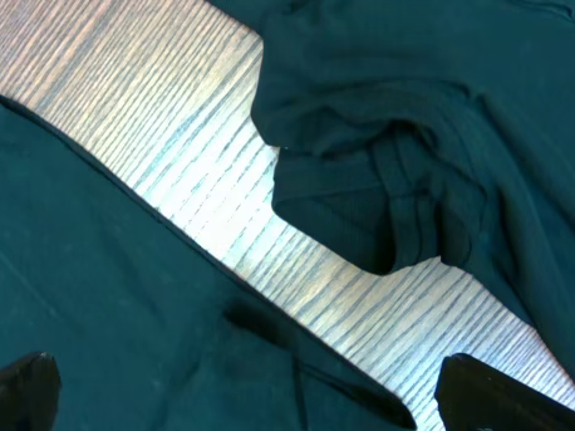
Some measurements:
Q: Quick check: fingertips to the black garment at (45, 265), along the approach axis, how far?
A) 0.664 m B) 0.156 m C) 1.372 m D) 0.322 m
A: B) 0.156 m
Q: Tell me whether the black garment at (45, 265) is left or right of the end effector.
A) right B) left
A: B) left
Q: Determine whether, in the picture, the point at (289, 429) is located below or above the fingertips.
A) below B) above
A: A) below
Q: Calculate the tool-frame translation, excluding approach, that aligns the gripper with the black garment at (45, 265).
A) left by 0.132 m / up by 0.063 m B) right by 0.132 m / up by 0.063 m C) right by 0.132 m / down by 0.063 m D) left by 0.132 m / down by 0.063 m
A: D) left by 0.132 m / down by 0.063 m
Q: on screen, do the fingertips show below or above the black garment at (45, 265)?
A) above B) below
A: B) below
